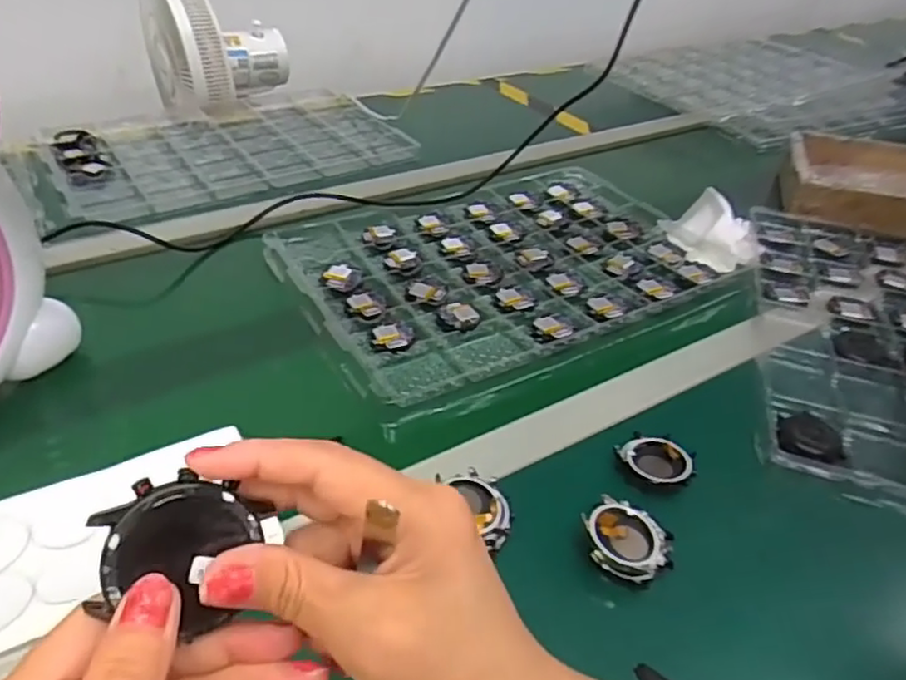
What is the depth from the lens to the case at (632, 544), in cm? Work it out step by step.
Edges: (582, 514), (652, 580)
Real size across the view ≈ 6.2 cm
Size in pixels = √((652 − 582)² + (580 − 514)²) = 96 px
Focal length ≈ 660 px
Depth = focal length × real size ÷ size in pixels = 660 × 6.2 ÷ 96 = 42.6 cm
